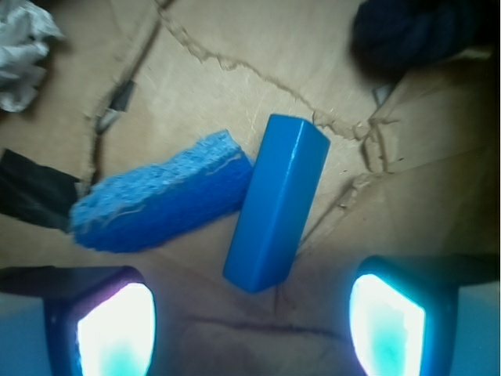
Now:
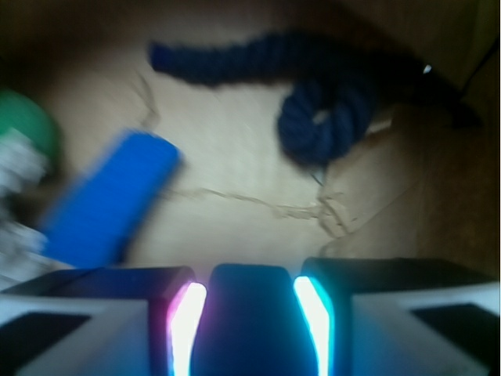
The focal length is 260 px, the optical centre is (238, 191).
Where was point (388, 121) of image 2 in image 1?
[487, 53]
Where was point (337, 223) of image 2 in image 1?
[380, 156]
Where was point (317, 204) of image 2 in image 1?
[365, 126]
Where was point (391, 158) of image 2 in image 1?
[468, 107]
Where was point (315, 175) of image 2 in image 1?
[377, 92]
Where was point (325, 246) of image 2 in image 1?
[355, 177]
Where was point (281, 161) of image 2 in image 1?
[344, 62]
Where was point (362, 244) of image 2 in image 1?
[397, 191]
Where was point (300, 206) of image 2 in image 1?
[346, 121]
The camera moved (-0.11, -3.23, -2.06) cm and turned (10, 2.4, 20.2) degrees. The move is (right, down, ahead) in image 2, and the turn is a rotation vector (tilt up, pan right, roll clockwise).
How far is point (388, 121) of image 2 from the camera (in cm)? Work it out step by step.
Same point in image 1: (487, 53)
Lens distortion: too large to triangulate
Depth ≈ 11.5 cm
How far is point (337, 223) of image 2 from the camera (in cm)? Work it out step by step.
Same point in image 1: (380, 156)
Lens distortion: small
Corrected for the turn = (380, 156) rotated by (-10, -2.4, -20.2) degrees = (351, 158)
Disparity in y = 158 − 223 = -65 px
Pixels from centre = 158 − 191 = -33 px
Depth = (focal length × move down − pixels from centre × move ahead) ÷ disparity = (260 × (-3.23) − (-33) × (-2.06)) ÷ (-65) = (-839.8 − 67.98) ÷ (-65) = -907.78 ÷ (-65) = 14.0 cm
